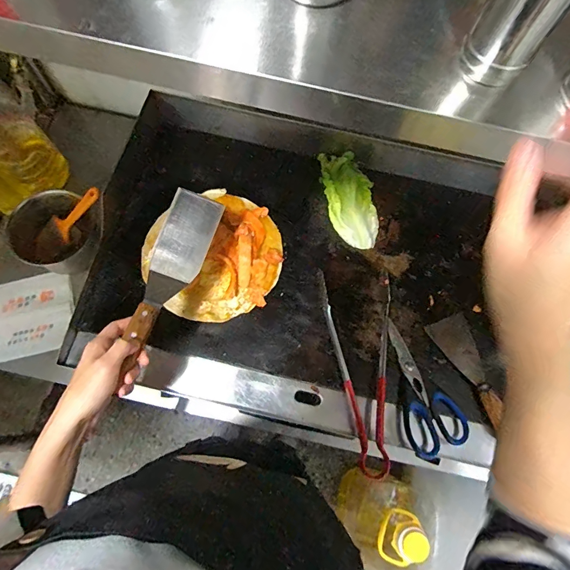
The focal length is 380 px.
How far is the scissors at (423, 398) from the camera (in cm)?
57.7
